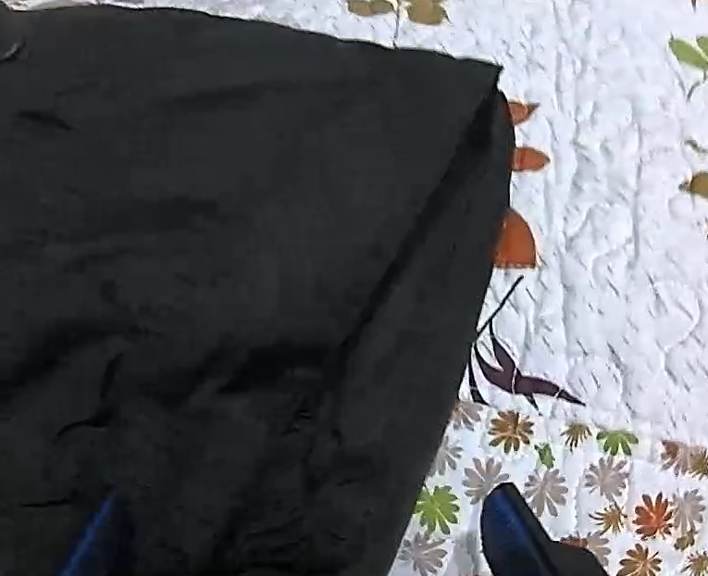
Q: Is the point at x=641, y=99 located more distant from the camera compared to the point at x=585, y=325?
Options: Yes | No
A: Yes
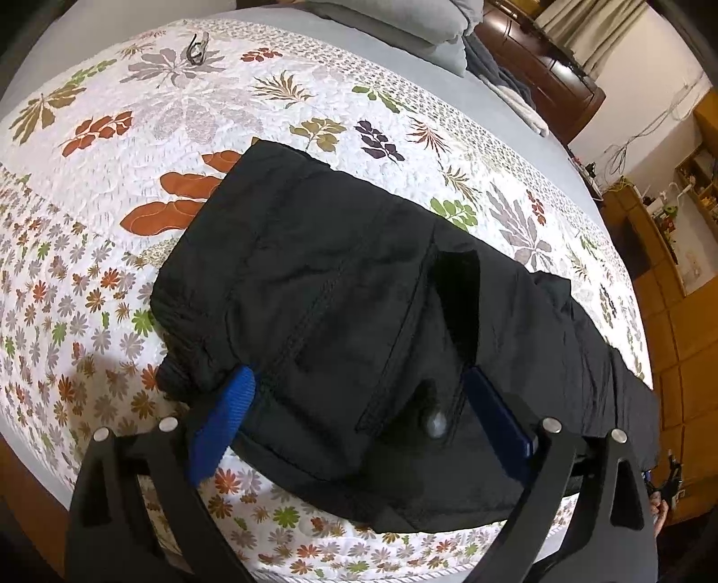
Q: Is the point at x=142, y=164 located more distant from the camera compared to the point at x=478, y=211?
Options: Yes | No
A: No
